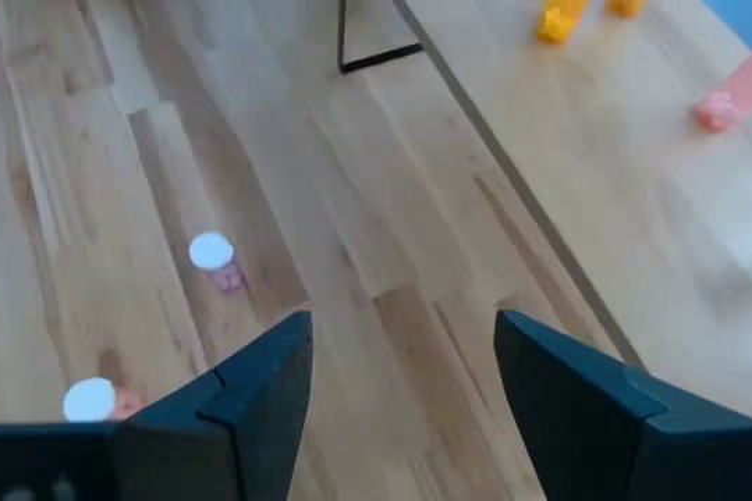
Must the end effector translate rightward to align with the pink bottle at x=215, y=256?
no
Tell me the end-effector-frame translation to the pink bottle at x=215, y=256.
left by 11.4 cm; down by 5.3 cm; forward by 18.6 cm
